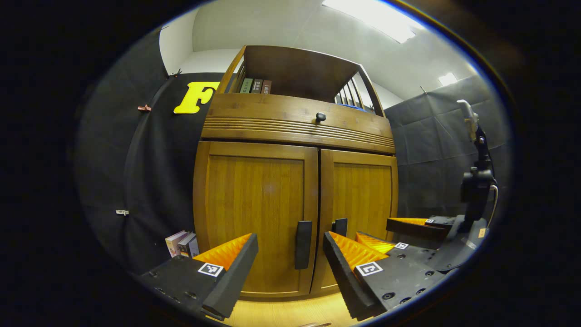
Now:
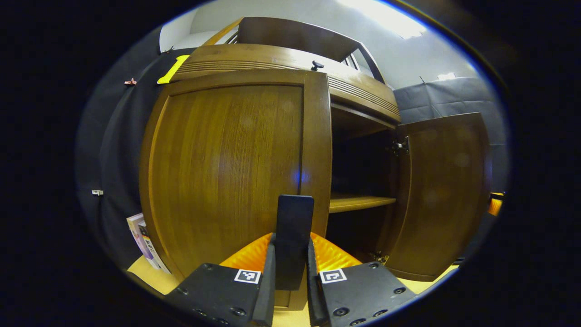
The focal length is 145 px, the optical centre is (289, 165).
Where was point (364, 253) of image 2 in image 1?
hidden
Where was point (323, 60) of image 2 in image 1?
[325, 109]
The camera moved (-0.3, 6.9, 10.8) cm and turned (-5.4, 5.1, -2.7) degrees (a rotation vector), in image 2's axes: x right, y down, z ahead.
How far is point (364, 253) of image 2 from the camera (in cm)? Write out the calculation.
Match in image 1: hidden, so can't triangulate
Estimated depth ~ 36.1 cm
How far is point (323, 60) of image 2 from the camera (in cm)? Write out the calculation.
Match in image 1: (325, 109)
Lens distortion: too large to triangulate
Estimated depth ~ 25.7 cm
